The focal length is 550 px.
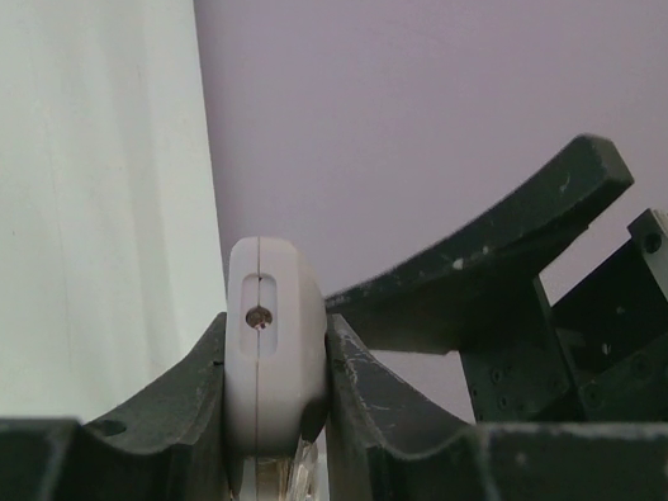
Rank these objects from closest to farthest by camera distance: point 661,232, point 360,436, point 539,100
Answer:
1. point 360,436
2. point 661,232
3. point 539,100

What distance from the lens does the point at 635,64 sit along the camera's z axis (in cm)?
83.9

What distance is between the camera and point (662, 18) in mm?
840

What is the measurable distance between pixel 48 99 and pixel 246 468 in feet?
1.308

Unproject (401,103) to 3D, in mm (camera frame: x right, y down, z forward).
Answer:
(102, -229, 866)

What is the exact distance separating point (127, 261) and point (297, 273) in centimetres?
43.8

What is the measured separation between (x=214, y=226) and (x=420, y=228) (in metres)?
0.314

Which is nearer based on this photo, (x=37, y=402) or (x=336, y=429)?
(x=336, y=429)

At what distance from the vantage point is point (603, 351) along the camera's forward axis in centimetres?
18.0

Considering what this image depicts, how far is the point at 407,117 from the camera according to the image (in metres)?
0.863

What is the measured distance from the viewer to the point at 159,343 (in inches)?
21.88

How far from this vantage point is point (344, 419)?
92 millimetres

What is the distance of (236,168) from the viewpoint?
0.880m

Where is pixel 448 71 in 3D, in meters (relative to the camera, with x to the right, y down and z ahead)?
(0.174, -0.276, 0.863)

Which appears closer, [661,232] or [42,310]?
[661,232]

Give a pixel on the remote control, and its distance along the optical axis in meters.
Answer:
[275,350], 0.103 meters

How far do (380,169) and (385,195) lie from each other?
0.043m

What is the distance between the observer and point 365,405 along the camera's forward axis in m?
0.087
